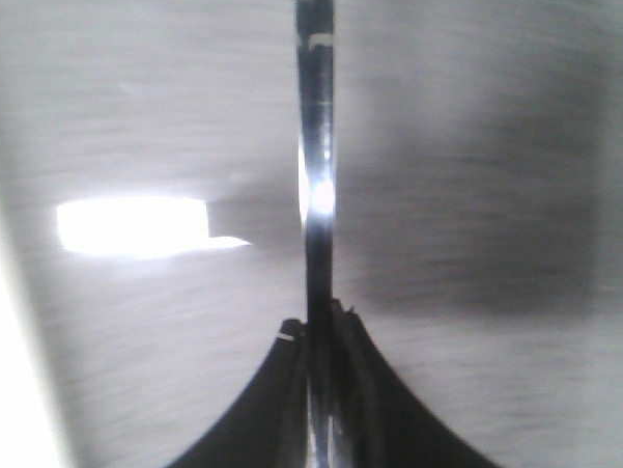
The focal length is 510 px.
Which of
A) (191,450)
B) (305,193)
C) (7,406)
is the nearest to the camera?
(191,450)

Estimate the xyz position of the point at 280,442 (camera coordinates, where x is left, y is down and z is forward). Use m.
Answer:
(0.004, 0.028, 0.070)

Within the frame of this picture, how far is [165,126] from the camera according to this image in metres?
0.145

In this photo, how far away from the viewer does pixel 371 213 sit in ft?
0.483

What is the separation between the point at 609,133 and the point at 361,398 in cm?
10.5

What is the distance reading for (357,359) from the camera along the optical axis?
92 millimetres

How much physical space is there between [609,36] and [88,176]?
0.481 ft

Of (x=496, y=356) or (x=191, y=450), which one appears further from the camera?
(x=496, y=356)

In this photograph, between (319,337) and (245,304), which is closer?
(319,337)

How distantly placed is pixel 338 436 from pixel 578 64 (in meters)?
0.109

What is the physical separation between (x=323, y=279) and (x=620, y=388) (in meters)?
0.104

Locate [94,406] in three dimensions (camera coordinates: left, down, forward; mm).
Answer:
(73, 58, 175)

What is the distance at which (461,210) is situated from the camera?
0.475ft

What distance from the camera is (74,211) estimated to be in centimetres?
15.5

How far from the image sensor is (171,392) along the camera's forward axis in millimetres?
171

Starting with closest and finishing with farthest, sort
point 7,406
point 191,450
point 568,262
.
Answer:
point 191,450
point 568,262
point 7,406

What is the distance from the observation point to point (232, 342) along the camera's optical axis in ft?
0.537

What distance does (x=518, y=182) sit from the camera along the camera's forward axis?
0.141 meters

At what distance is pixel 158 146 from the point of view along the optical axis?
147mm

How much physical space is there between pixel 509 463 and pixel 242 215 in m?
0.117

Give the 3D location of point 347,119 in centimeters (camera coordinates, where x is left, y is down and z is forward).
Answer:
(-1.0, -3.1, 14.0)

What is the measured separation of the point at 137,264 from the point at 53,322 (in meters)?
0.036

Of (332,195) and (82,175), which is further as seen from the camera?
(82,175)
